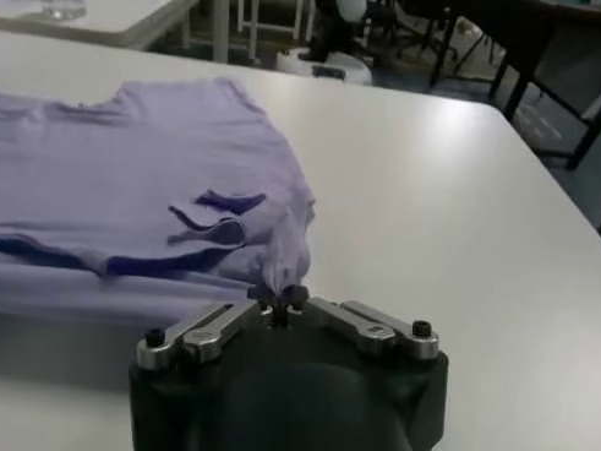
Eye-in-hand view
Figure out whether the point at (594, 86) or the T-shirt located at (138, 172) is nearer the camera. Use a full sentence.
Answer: Of the two, the T-shirt located at (138, 172) and the point at (594, 86), the one nearest the camera is the T-shirt located at (138, 172).
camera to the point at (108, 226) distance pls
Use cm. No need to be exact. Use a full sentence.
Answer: The point at (108, 226) is at a depth of 30 centimetres.
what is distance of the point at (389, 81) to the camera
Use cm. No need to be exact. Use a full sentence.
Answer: Looking through the camera, the point at (389, 81) is about 299 centimetres away.
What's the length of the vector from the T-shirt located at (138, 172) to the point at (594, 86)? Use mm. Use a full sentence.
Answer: In the real scene, the T-shirt located at (138, 172) and the point at (594, 86) are separated by 2457 millimetres, point to point.
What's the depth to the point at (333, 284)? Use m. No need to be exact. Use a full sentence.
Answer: Along the camera's viewing axis, the point at (333, 284) is 0.29 metres out.
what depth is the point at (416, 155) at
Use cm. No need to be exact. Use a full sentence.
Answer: Seen from the camera, the point at (416, 155) lies at a depth of 46 centimetres.
